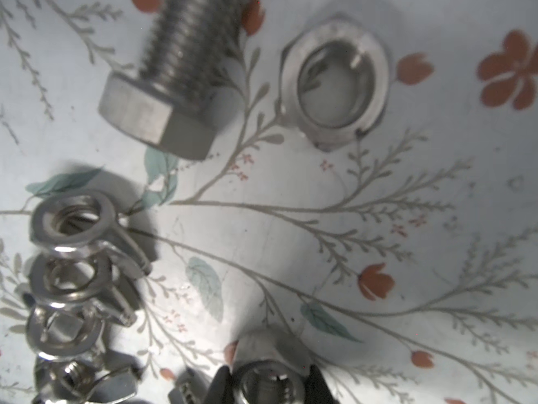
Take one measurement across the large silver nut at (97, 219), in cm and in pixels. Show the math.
Actual span ≈ 1.8 cm
Endpoints: (87, 258), (104, 194)
Span in pixels = √((104 − 87)² + (258 − 194)²) = 66 px
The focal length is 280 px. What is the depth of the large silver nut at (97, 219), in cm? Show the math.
Distance from the camera = focal length × actual span ÷ span in pixels = 280 × 1.8 ÷ 66 = 7.6 cm
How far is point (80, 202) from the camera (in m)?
0.082
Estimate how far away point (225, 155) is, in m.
0.080
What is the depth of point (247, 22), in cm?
7.0
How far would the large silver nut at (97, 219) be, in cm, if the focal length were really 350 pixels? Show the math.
Distance from the camera = focal length × actual span ÷ span in pixels = 350 × 1.8 ÷ 66 = 9.5 cm
